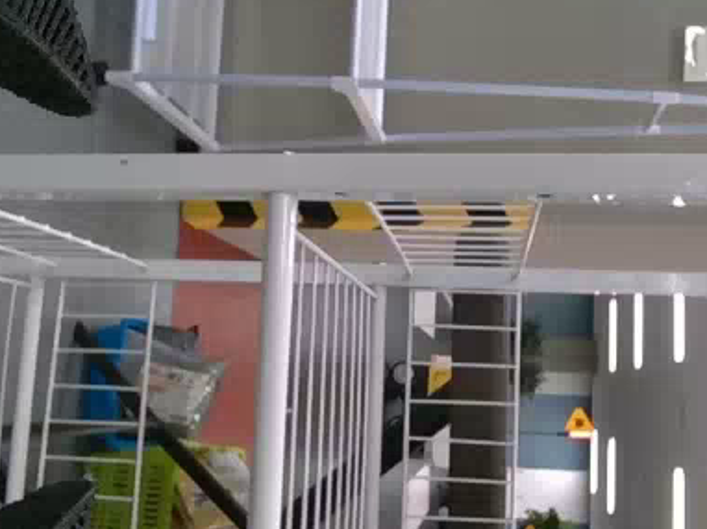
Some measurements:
What's the camera's distance to pixel [169, 263] (feet)? Number only. -> 1.8
How far off is pixel [472, 19] from whoever took this picture (feet)? Number only. -> 5.4
Please compute the straight-line distance between pixel [502, 37] and pixel [567, 232]. Report lengths in feet. Number only. -> 1.5
What is the direct line distance between pixel [680, 232] and pixel [628, 74] (feet)? Number only. -> 1.2
